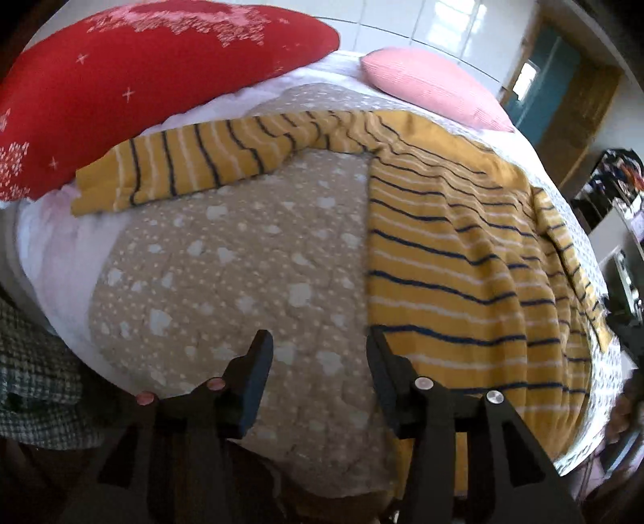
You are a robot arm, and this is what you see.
Q1. Relative to the camera, is the point at (347, 160) farther off than the point at (410, 233)? (Y/N)
A1. Y.

Q2. Is the point at (196, 99) less than 10 centimetres from the camera? (Y/N)
A2. N.

Q3. The point at (201, 278): how much farther than the point at (371, 455)? No need to be exact. Spell it out.
A3. Four centimetres.

Q4. Find the distance between the point at (474, 88) and the camera. No need to be exact. Spell it out.
A4. Thirty-eight centimetres.

Q5. What depth does the camera see the point at (293, 121) at? No need to be exact. Spell it out.
A5. Twenty-nine centimetres.

Q6. How far is it from the point at (347, 160) over to the point at (474, 88)? No need to be exact. Spell it out.
A6. Forty-seven centimetres.

Q7. Estimate the real-world distance between the point at (201, 278) and the point at (371, 455). No need to be exact. Spell it out.
A7. Sixteen centimetres.

